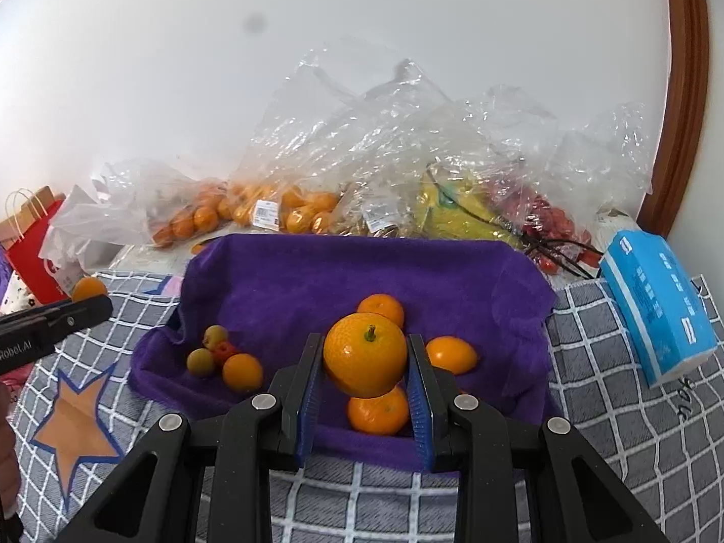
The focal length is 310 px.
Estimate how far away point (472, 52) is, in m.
0.32
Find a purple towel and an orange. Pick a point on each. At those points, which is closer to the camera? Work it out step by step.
Purple towel: pixel (276, 290), depth ≈ 32.9 cm
Orange: pixel (365, 347), depth ≈ 9.8 cm
Comparison: 9.8 < 32.9
Closer to the camera: orange
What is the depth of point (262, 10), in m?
0.30
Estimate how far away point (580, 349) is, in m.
0.23
